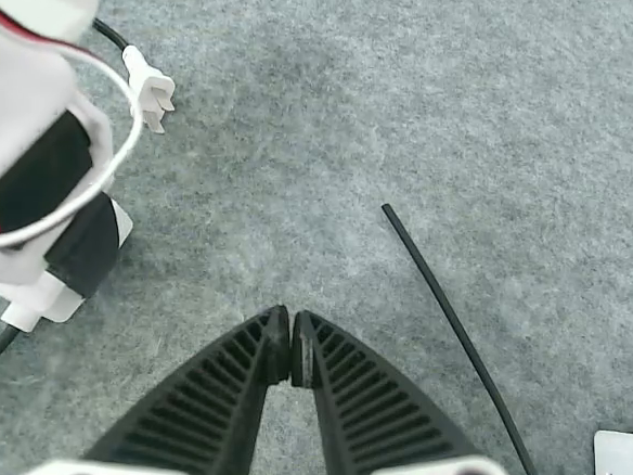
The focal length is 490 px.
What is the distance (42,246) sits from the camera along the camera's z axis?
0.421ft

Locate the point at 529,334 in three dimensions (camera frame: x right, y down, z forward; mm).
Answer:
(99, 45, 225)

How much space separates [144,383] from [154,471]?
5.01 inches

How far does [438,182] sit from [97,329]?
0.171 metres

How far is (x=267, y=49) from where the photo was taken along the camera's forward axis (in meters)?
0.263

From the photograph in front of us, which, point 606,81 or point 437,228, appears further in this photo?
point 606,81

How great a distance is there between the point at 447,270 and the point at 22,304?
6.91 inches

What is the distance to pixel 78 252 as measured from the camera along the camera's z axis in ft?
0.461

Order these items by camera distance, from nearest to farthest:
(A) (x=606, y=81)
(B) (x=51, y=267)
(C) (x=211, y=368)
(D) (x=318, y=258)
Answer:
(C) (x=211, y=368), (B) (x=51, y=267), (D) (x=318, y=258), (A) (x=606, y=81)

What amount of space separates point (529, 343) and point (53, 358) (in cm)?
20.2

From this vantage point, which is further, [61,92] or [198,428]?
[61,92]

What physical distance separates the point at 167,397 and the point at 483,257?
18.1cm

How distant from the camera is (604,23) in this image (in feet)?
1.031

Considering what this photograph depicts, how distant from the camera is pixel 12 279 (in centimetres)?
12.4

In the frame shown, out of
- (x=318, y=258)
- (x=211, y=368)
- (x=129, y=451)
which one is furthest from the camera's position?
(x=318, y=258)

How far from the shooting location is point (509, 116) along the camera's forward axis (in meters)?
0.272

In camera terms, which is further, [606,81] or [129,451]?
[606,81]

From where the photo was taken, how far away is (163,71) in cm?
24.8

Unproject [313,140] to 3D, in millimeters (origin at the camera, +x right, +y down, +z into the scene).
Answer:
(-1, -49, 246)

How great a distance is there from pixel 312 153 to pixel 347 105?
3.6cm

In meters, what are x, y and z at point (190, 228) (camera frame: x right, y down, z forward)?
(-0.056, -0.004, 0.219)

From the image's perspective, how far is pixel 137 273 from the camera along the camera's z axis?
0.208 m

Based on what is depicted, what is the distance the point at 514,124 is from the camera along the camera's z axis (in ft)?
0.889
